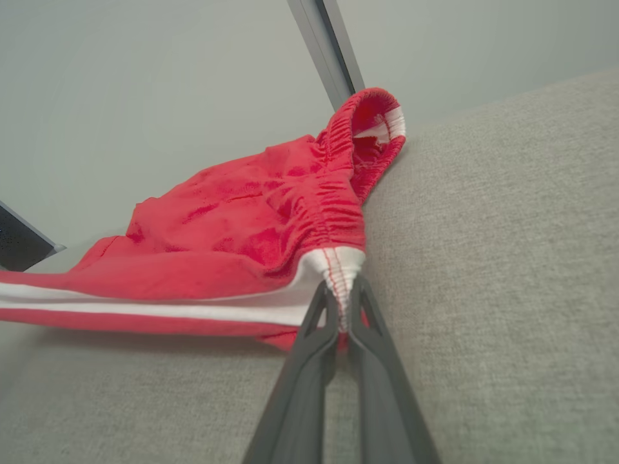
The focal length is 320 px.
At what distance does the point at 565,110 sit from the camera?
0.611ft

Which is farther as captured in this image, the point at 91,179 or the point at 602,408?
the point at 91,179

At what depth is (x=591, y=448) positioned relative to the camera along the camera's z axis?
6.6 centimetres

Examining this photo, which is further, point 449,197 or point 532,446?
point 449,197

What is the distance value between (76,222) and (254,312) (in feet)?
3.39

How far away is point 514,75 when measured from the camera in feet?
1.57

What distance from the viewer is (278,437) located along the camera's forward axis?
53 mm

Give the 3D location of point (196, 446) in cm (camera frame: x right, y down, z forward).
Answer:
(-4.3, 8.1, 11.7)

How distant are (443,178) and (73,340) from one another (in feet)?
0.87

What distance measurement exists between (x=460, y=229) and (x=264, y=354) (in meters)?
0.10

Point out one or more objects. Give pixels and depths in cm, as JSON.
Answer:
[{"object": "elastic waistband", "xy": [369, 122], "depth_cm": 22.2}]

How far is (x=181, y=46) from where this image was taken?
574mm

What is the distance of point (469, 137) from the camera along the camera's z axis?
8.25 inches

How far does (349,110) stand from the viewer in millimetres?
192

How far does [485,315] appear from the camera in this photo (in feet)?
0.34

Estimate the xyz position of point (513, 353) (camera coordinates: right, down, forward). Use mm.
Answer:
(64, 38, 91)

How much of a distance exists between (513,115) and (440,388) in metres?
0.20
